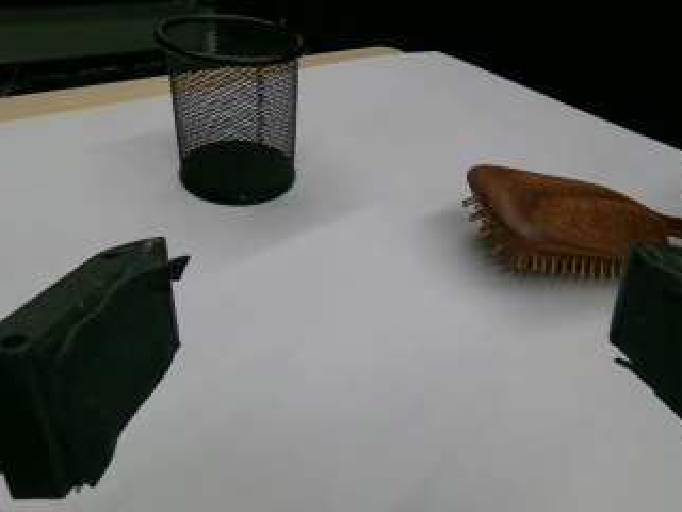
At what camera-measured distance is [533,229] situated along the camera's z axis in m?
0.259

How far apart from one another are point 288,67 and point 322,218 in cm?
9.8

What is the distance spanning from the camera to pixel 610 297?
28.5 cm

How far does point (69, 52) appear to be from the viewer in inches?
58.88

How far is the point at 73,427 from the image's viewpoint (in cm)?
6.3

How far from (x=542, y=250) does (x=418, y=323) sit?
3.38 inches

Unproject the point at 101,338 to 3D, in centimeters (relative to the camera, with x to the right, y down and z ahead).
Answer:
(-3.4, 1.2, 6.8)

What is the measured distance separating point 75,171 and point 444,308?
267 millimetres

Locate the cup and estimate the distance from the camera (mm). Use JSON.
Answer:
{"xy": [233, 105], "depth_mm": 274}

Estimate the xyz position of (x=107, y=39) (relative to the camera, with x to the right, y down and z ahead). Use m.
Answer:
(-0.757, -0.705, 1.537)

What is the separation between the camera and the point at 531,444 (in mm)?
203

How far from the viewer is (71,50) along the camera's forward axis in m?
1.492

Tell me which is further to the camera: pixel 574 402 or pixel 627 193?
pixel 627 193

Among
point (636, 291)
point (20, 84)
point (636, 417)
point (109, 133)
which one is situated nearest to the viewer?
point (636, 291)

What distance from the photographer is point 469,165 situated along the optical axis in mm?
403

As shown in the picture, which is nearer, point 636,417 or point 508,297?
point 636,417

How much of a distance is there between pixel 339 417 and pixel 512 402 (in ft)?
0.277

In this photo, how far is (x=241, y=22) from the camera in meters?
0.313

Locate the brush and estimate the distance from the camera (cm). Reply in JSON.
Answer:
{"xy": [563, 214], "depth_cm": 27.1}
